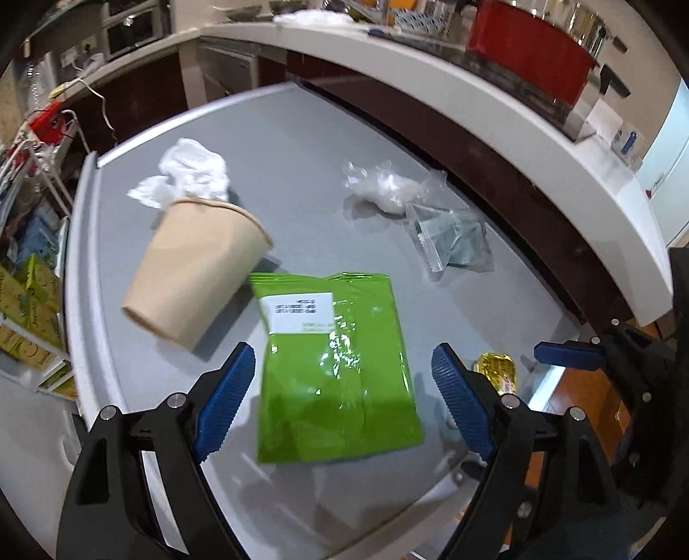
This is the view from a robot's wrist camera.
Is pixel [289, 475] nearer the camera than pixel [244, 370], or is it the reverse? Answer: Pixel [244, 370].
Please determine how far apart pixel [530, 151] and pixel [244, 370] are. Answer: Roughly 0.231 metres.
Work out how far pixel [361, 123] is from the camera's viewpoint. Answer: Roughly 0.306 metres.
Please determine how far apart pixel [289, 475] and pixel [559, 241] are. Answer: Roughly 0.264 metres.
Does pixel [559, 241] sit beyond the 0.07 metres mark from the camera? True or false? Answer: True.
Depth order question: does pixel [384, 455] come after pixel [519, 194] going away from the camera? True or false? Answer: False.
